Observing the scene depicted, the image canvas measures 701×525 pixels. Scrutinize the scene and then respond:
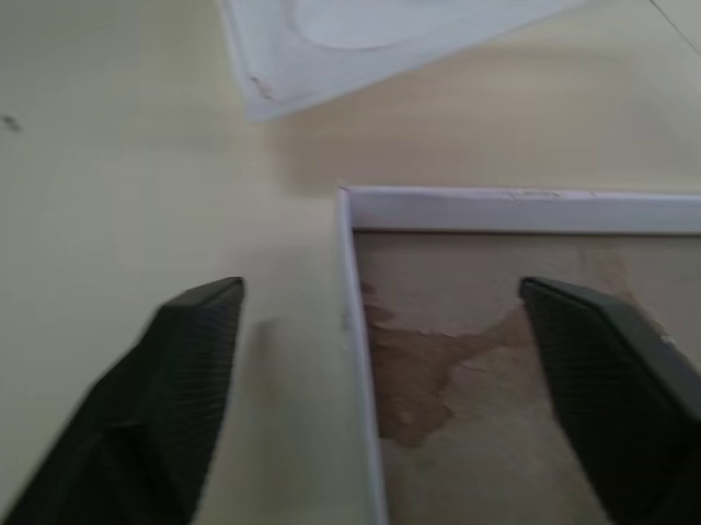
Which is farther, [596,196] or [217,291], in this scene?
[596,196]

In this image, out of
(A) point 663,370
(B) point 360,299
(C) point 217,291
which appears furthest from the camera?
(B) point 360,299

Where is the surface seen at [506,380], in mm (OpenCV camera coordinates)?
(44, 32, 116)

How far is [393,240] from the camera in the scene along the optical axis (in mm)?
134

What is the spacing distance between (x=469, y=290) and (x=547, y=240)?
0.124ft

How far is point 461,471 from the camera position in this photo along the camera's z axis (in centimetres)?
10.1

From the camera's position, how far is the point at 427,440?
10.5 centimetres

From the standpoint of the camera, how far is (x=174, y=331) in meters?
0.068

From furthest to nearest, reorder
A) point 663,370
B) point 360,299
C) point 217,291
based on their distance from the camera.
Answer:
point 360,299 → point 217,291 → point 663,370

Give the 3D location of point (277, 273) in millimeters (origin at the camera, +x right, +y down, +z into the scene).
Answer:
(-19, 3, 123)

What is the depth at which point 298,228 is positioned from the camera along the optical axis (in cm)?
13.1

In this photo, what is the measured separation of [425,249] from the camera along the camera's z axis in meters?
0.134

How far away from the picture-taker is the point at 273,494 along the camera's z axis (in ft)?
0.286

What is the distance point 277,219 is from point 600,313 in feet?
0.296

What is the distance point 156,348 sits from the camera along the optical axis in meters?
0.065

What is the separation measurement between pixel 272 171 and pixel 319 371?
68 mm

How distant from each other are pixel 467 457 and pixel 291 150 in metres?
0.106

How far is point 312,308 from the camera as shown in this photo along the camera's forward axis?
11.9 centimetres

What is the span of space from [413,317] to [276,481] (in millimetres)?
56

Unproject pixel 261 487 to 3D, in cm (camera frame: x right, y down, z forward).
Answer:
(-1.7, 4.6, 8.8)

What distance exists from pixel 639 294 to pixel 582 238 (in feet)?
0.082

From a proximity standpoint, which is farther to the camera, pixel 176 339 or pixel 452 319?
pixel 452 319

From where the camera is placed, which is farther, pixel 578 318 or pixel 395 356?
pixel 395 356
